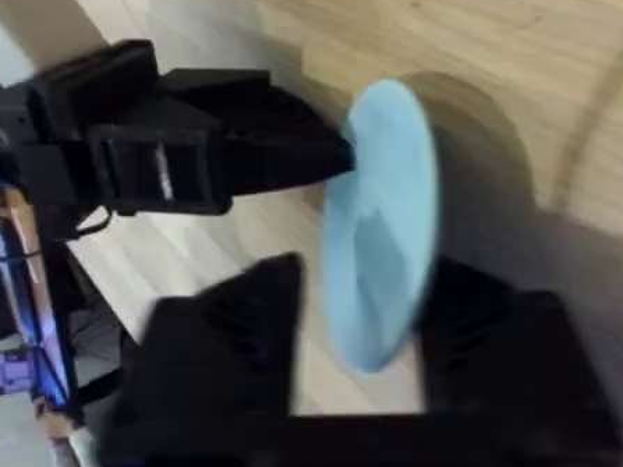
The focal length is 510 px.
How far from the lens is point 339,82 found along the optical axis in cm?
23.4

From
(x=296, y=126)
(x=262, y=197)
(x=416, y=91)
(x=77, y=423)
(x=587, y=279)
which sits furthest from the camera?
(x=77, y=423)

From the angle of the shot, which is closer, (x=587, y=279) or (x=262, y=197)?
(x=587, y=279)

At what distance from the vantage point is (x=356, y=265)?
219mm

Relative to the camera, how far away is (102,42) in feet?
0.810

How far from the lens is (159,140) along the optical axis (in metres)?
0.198

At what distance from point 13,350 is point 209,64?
1863 mm

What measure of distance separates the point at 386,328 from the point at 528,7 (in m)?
0.116

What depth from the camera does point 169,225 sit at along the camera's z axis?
44.8 centimetres

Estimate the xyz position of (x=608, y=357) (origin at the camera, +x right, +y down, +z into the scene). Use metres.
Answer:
(0.103, 0.043, 0.170)

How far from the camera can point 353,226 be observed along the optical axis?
0.227 meters

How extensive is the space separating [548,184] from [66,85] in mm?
177

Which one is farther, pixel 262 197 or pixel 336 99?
pixel 262 197

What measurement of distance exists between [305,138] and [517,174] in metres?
0.088

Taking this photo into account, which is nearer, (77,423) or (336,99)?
(336,99)

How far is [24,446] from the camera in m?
2.268

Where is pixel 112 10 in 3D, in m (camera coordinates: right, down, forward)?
(-0.155, -0.174, 0.408)

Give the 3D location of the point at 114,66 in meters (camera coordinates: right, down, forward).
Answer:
(-0.082, -0.071, 0.221)

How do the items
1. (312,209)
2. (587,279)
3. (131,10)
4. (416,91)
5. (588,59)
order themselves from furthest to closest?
(131,10)
(312,209)
(416,91)
(587,279)
(588,59)

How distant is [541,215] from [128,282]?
508 millimetres

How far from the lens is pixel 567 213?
0.166 m

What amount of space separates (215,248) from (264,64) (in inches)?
6.37

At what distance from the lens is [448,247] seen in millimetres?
212
